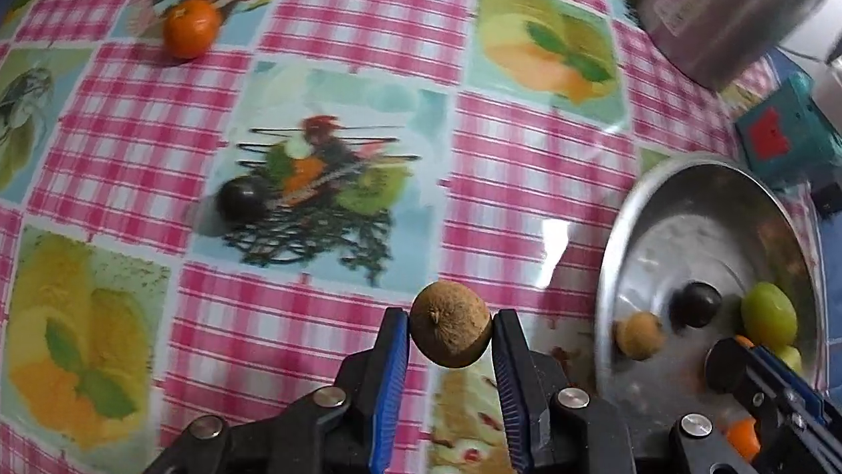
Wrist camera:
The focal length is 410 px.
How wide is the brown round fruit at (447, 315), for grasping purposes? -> 2.6cm wide.
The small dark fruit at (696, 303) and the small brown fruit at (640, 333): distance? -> Roughly 5.1cm.
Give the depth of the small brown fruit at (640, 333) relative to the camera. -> That's 18.8cm.
